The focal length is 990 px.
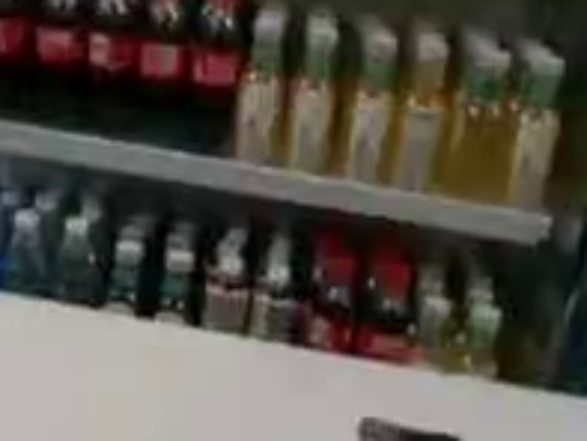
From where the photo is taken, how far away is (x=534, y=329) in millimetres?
1361

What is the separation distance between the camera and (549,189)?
4.518ft

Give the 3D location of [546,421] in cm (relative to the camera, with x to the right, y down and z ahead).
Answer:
(14.7, 12.0, 61.1)

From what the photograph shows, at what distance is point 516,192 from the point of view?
4.472 ft

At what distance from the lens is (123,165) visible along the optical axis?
1333mm

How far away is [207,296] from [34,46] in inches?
16.64

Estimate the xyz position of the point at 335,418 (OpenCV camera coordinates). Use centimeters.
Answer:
(2.1, 11.1, 56.2)

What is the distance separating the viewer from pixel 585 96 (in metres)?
1.313

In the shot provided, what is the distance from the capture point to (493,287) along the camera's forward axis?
1.518 m

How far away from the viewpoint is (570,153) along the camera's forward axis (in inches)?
52.59

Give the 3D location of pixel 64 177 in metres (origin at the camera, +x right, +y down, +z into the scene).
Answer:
(-0.369, -0.069, 1.546)

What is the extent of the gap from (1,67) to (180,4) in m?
0.266

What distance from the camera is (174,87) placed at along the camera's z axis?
1.342 meters

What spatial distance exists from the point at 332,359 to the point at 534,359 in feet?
2.535

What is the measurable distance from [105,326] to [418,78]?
0.805 metres

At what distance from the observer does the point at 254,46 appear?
132.7 centimetres
